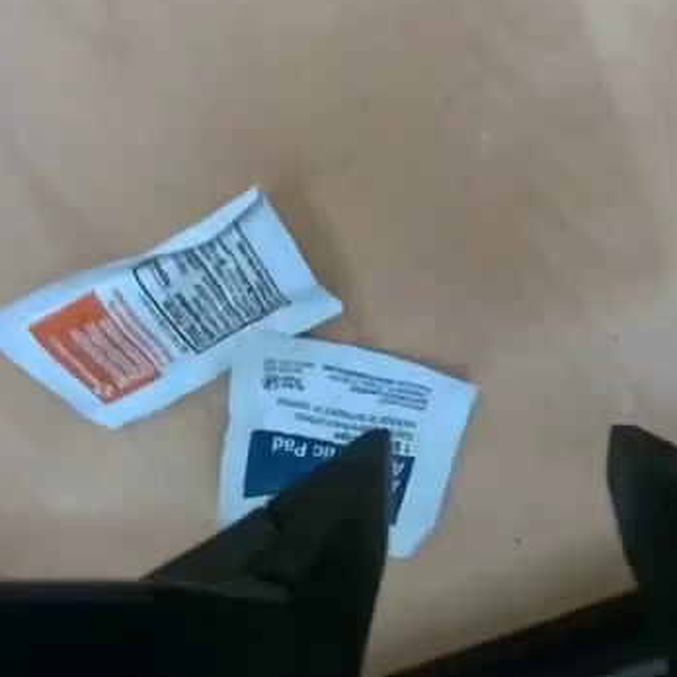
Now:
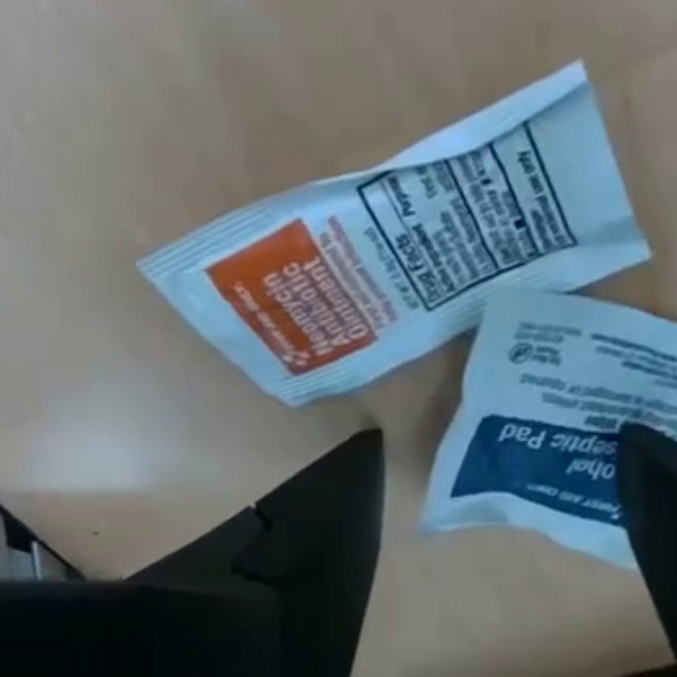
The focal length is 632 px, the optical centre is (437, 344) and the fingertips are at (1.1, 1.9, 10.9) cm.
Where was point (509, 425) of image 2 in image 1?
[277, 438]
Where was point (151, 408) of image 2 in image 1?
[3, 437]
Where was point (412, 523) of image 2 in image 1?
[213, 518]
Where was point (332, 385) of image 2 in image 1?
[137, 411]
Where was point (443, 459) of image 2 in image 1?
[228, 467]
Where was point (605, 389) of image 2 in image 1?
[343, 410]
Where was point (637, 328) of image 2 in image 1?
[353, 360]
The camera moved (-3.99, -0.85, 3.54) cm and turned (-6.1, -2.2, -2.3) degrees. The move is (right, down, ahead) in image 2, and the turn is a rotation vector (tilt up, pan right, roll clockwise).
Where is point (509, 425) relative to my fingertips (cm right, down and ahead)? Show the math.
In image 1: (277, 438)
Lens distortion: small
Without the rotation = (277, 438) rotated by (6.1, 2.2, 2.3) degrees = (302, 364)
Disparity in x = 302 − 509 = -207 px
Pixels from centre = 302 − 437 = -135 px
Depth = (focal length × move right − pixels from centre × move ahead) ÷ disparity = (632 × (-3.99) − (-135) × 3.54) ÷ (-207) = (-2521.68 − (-477.9)) ÷ (-207) = -2043.78 ÷ (-207) = 9.9 cm
Right of the camera = (x − centre x) × depth ÷ focal length = (509 − 437) × 9.9 ÷ 632 = 1.1 cm
Down from the camera = (y − centre y) × depth ÷ focal length = (425 − 344) × 9.9 ÷ 632 = 1.3 cm
Offset = (right, down, depth) − fingertips = (1.1, 1.3, 9.9) − (1.1, 1.9, 10.9) = (0.0, -0.6, -1.0) cm
Between the fingers? yes
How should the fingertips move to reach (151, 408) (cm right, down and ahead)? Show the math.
In image 1: (3, 437)
Lens distortion: small
Without the rotation = (3, 437) rotated by (6.1, 2.2, 2.3) degrees = (39, 351)
Disparity in x = 39 − 151 = -112 px
Pixels from centre = 39 − 437 = -398 px
Depth = (focal length × move right − pixels from centre × move ahead) ÷ disparity = (632 × (-3.99) − (-398) × 3.54) ÷ (-112) = (-2521.68 − (-1408.92)) ÷ (-112) = -1112.76 ÷ (-112) = 9.9 cm
Right of the camera = (x − centre x) × depth ÷ focal length = (151 − 437) × 9.9 ÷ 632 = -4.5 cm
Down from the camera = (y − centre y) × depth ÷ focal length = (408 − 344) × 9.9 ÷ 632 = 1.0 cm
Offset = (right, down, depth) − fingertips = (-4.5, 1.0, 9.9) − (1.1, 1.9, 10.9) = (-5.6, -0.9, -1.0) cm
Between the fingers? no
